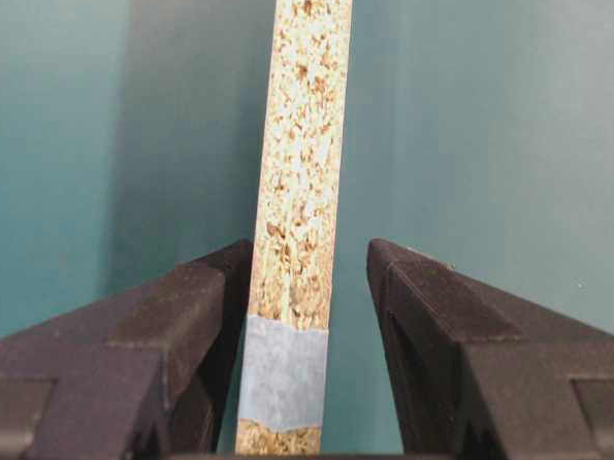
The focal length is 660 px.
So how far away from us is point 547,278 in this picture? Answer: 0.177 m
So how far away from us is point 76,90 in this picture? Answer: 0.173 m
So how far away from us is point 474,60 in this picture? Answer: 0.182 m
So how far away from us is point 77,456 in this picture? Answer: 0.066 m
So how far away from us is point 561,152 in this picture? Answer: 0.181 m
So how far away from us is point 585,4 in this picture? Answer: 0.187 m
